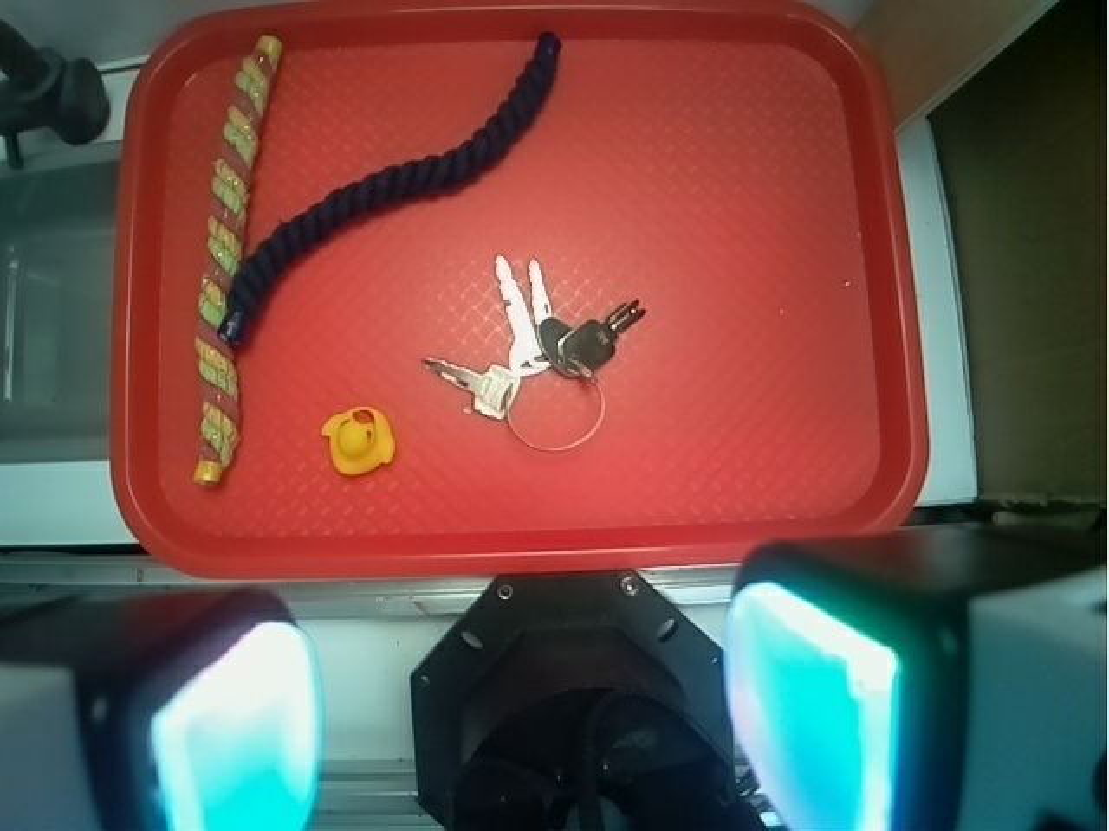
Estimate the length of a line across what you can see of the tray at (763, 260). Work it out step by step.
True span ≈ 40.5 cm
Edges: (116, 293), (912, 278)
Apparent span = √((912 − 116)² + (293 − 278)²) = 796 px
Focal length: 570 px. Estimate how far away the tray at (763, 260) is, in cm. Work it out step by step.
Depth = focal length × true span / apparent span = 570 × 40.5 / 796 = 29.0 cm
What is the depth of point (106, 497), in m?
0.286
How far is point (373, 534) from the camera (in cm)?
28.2
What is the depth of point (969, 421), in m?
0.299
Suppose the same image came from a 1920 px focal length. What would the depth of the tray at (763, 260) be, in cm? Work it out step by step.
Depth = focal length × true span / apparent span = 1920 × 40.5 / 796 = 97.7 cm
